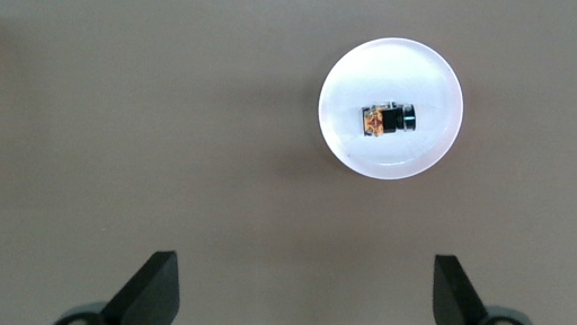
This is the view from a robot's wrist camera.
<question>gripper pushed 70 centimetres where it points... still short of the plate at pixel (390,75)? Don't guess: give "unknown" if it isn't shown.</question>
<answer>no</answer>
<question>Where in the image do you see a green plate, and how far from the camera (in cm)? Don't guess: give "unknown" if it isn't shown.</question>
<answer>unknown</answer>
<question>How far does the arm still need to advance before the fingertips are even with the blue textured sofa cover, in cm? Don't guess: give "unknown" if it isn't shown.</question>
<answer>unknown</answer>
